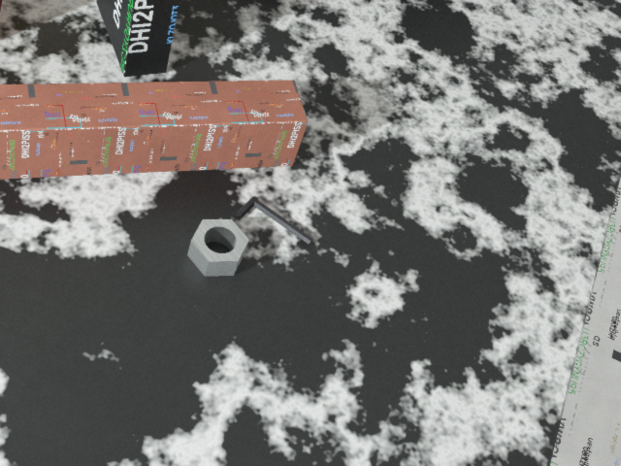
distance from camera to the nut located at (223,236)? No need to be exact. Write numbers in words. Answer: sixty-five centimetres
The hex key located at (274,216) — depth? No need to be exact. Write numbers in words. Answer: sixty-eight centimetres
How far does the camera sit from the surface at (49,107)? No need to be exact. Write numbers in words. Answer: sixty-three centimetres
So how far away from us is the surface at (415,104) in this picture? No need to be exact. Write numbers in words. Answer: seventy-eight centimetres
